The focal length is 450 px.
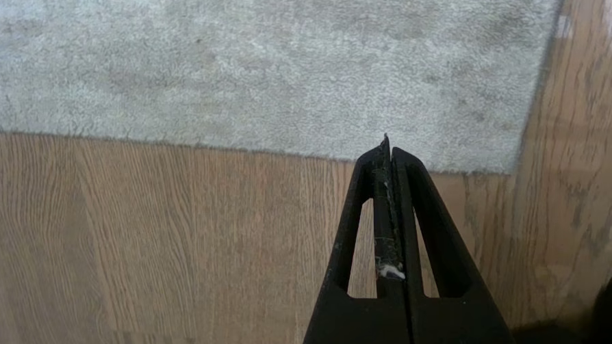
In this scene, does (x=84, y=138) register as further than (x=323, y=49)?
Yes

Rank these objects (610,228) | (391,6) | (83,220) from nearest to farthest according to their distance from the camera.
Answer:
1. (391,6)
2. (610,228)
3. (83,220)

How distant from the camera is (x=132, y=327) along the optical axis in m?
0.628

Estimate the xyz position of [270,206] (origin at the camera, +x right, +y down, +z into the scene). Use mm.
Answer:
(-40, 41, 524)

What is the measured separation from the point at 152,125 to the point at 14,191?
213mm

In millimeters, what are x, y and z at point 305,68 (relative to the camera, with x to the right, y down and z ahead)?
(1, -103, 448)

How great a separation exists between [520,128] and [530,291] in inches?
8.81

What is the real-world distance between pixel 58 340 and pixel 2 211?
0.208 m

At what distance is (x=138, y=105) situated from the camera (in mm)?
488

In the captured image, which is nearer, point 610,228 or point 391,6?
point 391,6

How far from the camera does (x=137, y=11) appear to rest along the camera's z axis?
44.9 cm

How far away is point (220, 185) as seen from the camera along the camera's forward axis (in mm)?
521

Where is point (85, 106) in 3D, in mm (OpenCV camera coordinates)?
(-233, -69, 498)

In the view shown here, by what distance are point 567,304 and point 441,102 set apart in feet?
1.059

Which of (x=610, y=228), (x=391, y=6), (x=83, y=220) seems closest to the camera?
(x=391, y=6)

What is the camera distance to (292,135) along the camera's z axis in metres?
0.475

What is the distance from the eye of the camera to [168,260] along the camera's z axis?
22.58 inches

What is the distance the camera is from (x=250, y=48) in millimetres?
447

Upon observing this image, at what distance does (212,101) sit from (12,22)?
0.208m

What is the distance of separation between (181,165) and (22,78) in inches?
7.12

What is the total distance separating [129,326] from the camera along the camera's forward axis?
2.060ft

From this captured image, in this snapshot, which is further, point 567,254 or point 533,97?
point 567,254

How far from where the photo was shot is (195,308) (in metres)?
0.599
